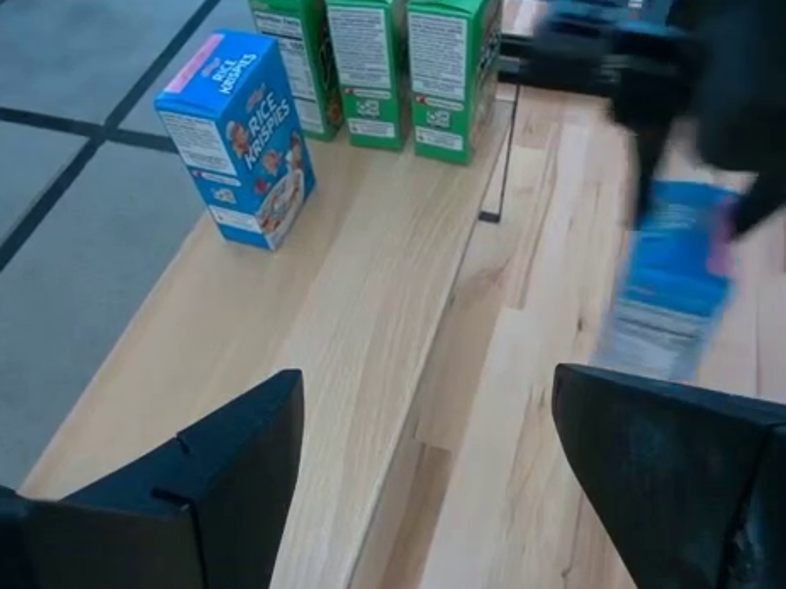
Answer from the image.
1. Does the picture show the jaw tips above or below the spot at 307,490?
above
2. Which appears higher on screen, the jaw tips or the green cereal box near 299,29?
the green cereal box near 299,29
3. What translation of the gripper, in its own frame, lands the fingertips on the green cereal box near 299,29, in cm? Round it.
6 to the left; 10 up; 30 forward
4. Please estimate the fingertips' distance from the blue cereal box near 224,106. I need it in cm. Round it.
24
